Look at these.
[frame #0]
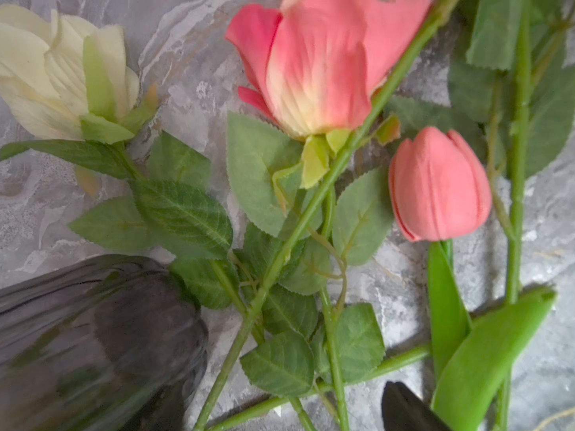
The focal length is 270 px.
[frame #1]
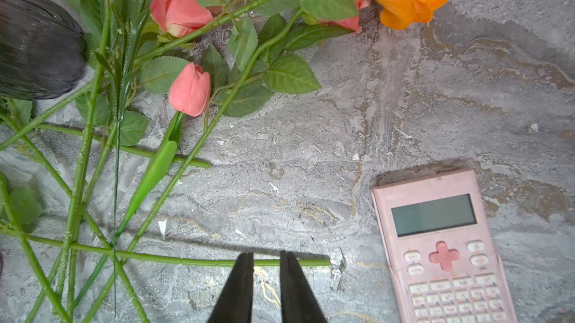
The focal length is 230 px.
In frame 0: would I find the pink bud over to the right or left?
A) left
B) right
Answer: B) right
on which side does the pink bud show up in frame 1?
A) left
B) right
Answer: A) left
